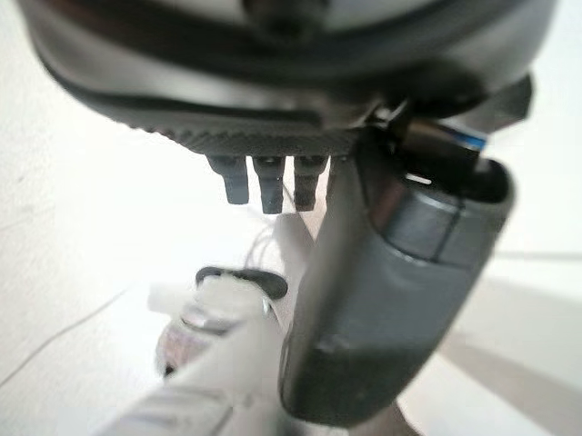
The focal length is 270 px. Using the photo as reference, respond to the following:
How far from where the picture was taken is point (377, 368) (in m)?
0.064

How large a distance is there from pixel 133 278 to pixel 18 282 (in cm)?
20.5

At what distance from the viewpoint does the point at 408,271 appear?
48 mm

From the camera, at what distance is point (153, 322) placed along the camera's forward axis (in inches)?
22.87

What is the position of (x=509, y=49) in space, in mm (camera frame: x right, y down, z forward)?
(33, -29, 44)

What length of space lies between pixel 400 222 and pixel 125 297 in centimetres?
66.7

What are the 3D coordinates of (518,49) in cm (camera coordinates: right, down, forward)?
(3.5, -3.0, 4.5)

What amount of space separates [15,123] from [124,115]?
2.450 ft

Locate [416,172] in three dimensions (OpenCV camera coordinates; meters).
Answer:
(0.022, -0.011, 0.054)

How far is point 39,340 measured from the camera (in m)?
0.534

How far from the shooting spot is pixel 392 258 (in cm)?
4.7

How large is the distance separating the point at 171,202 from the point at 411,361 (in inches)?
24.63

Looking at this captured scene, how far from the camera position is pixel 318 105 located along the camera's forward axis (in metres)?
0.054

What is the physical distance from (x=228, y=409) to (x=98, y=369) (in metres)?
0.568

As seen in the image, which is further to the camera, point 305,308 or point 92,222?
point 92,222

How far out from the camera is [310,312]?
0.065m

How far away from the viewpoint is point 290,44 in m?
0.046

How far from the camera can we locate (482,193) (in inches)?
2.02

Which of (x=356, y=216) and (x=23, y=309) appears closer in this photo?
(x=356, y=216)

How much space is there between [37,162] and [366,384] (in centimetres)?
75.1

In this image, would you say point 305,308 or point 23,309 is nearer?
point 305,308

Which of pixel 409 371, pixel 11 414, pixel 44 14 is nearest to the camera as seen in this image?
pixel 44 14

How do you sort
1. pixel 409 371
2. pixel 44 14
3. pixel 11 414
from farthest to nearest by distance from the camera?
pixel 11 414
pixel 409 371
pixel 44 14
